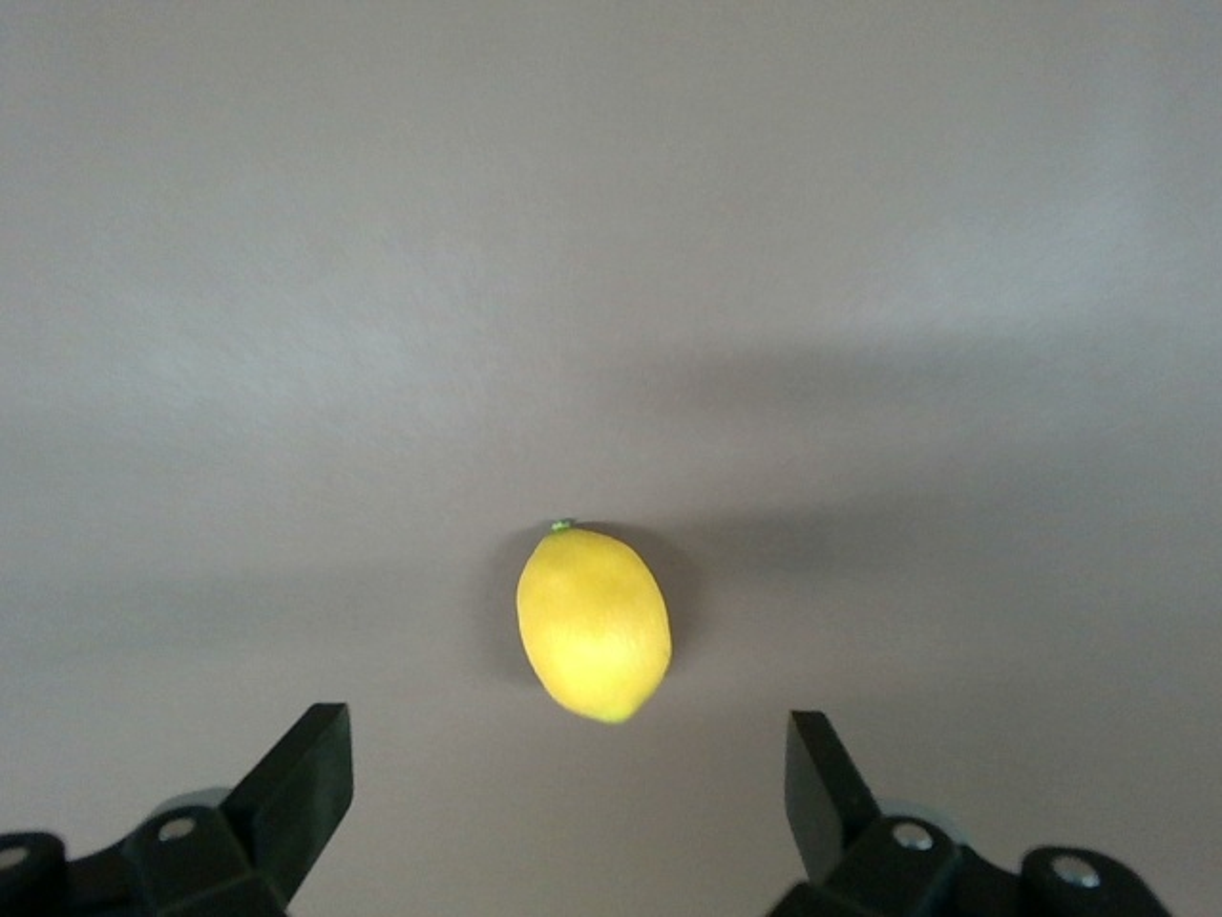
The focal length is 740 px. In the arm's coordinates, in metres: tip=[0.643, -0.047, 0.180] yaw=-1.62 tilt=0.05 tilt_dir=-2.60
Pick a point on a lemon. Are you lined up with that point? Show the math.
Lemon: pixel (592, 610)
Going straight down, the gripper lands at: (581, 584)
Gap right in the image ≈ 0.004 m
Gap up in the image ≈ -0.009 m
Image right, in the arm's axes = (cos(yaw), sin(yaw)) = (cos(-1.62), sin(-1.62)) = (-0.049, -0.999)
Image up, in the arm's axes = (-sin(yaw), cos(yaw)) = (0.999, -0.049)
Move = gap right · image right + gap up · image up = 0.004 · (-0.049, -0.999) + (-0.009) · (0.999, -0.049) = (-0.009, -0.004) m
New position = tip + move = (0.643, -0.047) + (-0.009, -0.004) = (0.634, -0.051) m
Length of the move = √((-0.009)² + (-0.004)²) = 0.010 m
Lined up (within 0.02 m)? 0.010 < 0.02, so yes
